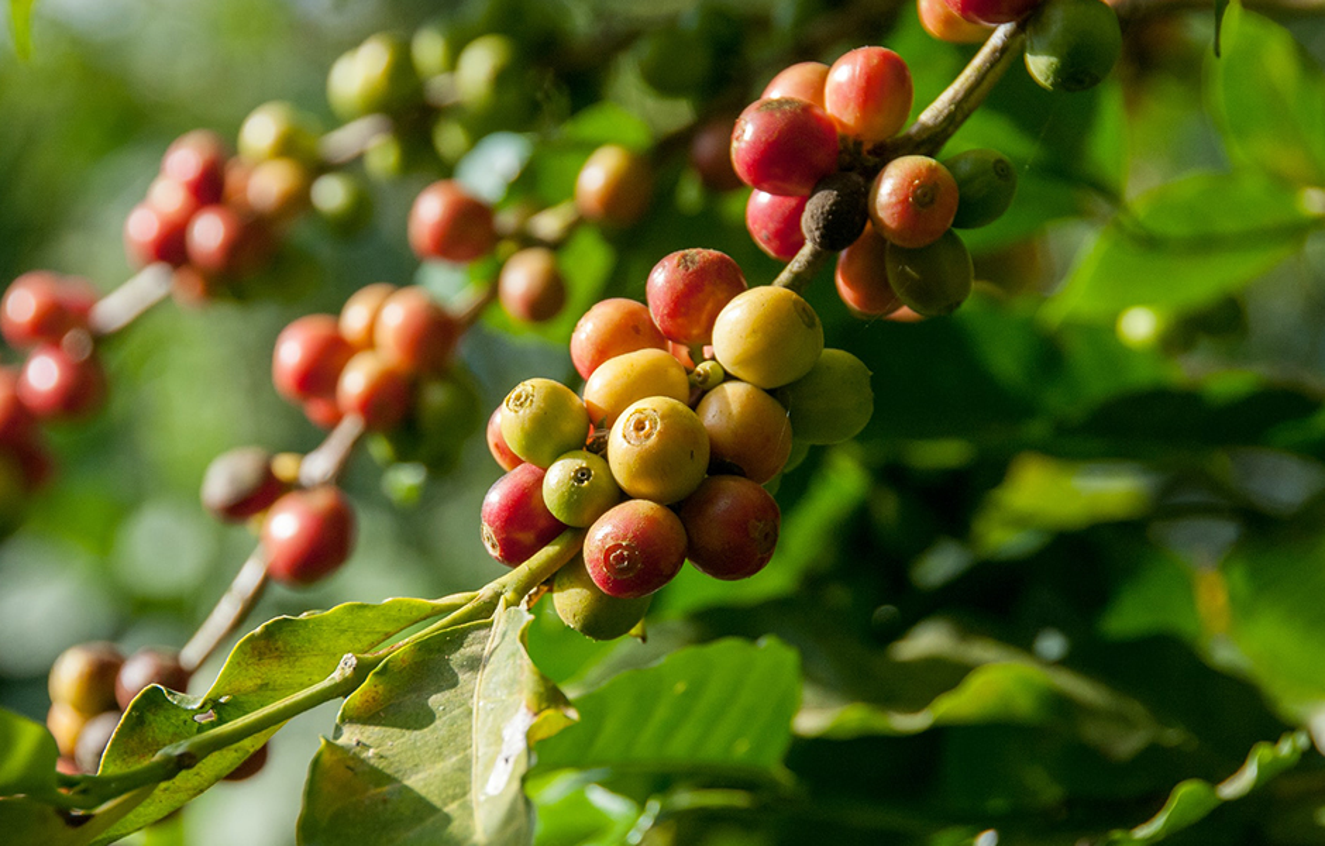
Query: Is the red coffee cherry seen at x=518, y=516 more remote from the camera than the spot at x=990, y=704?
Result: No.
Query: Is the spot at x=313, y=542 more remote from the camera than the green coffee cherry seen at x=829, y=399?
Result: Yes.
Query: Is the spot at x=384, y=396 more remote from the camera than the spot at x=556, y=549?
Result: Yes.
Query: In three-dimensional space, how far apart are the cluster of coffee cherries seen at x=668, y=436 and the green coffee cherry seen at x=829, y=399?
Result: About 24 millimeters.
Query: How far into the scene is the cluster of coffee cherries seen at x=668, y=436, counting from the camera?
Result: About 189 millimeters.
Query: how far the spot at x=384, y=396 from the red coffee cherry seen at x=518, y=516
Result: About 109 millimeters.
